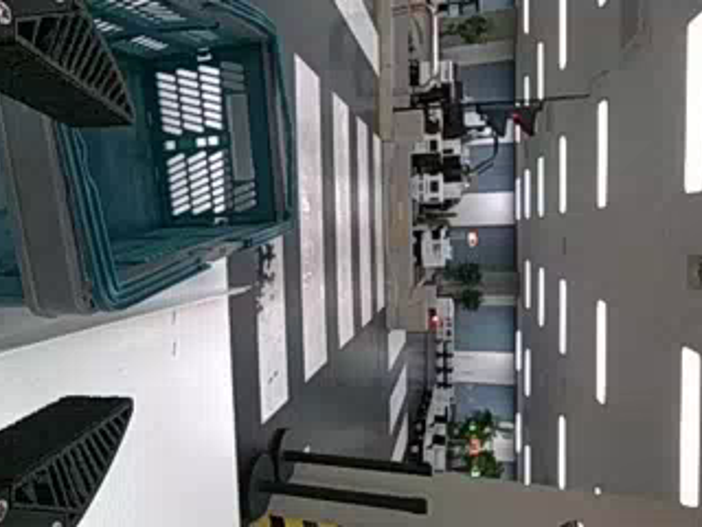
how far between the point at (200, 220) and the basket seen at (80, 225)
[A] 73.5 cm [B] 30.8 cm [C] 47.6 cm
[B] 30.8 cm
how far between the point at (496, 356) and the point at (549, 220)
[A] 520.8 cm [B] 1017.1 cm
[A] 520.8 cm
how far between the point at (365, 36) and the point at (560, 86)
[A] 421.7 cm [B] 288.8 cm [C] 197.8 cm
[A] 421.7 cm
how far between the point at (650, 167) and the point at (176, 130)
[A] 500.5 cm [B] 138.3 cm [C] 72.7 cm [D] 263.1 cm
[A] 500.5 cm
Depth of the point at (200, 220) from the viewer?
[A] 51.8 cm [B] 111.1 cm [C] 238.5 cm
[A] 51.8 cm
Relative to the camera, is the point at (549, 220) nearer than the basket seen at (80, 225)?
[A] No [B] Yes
[A] No
